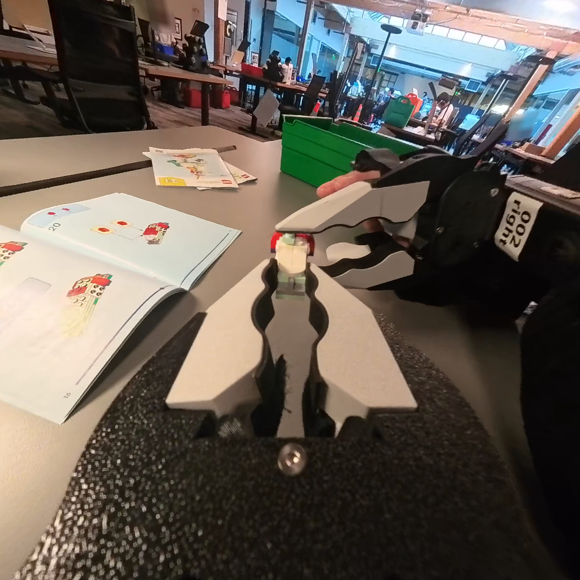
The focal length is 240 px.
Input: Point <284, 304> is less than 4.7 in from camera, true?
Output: No
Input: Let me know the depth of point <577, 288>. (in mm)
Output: It's roughly 125 mm from the lens.
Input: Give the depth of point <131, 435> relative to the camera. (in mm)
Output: Roughly 57 mm from the viewpoint.
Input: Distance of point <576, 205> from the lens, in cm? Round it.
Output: It's 13 cm away.
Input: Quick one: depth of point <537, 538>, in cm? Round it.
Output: Maybe 14 cm.
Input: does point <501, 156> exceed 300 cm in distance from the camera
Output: Yes
